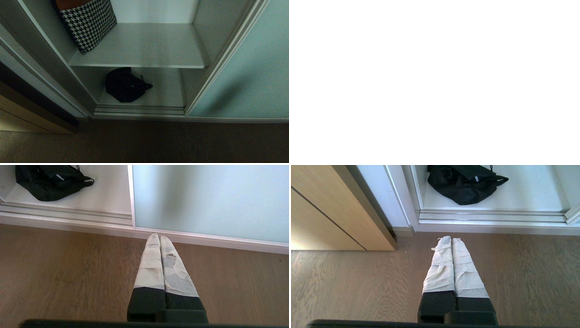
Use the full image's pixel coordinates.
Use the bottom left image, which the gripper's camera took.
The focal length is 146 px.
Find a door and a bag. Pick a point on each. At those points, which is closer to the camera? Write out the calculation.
Door: pixel (210, 198), depth ≈ 51.7 cm
Bag: pixel (49, 182), depth ≈ 76.7 cm
Comparison: 51.7 < 76.7
Closer to the camera: door
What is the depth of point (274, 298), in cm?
71.5
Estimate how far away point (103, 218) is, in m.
0.77
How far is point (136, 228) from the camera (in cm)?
74.6
